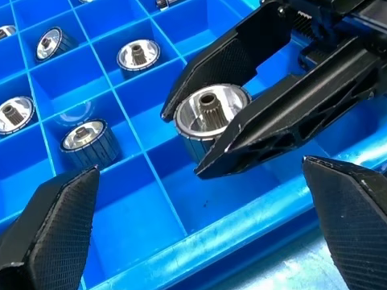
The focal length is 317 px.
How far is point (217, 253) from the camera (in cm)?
12.3
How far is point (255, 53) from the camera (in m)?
0.175
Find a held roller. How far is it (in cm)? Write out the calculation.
Pixel: (212, 116)
Endpoints: (184, 139), (230, 85)
Size in pixels = sqrt((230 - 184)^2 + (139 - 85)^2) = 71 px
Real size ≈ 3.7 cm
Distance = focal length * real size / size in pixels = 317 * 3.7 / 71 = 16.5 cm
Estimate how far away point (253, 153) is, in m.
0.127
